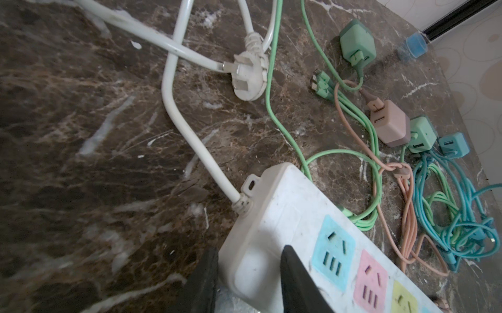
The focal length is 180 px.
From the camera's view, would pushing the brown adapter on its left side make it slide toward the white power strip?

no

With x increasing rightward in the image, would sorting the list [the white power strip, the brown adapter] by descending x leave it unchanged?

no

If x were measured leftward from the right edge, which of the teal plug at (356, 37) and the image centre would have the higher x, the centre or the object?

the centre

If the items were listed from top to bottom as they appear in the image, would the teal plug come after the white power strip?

no

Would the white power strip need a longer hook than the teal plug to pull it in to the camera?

no

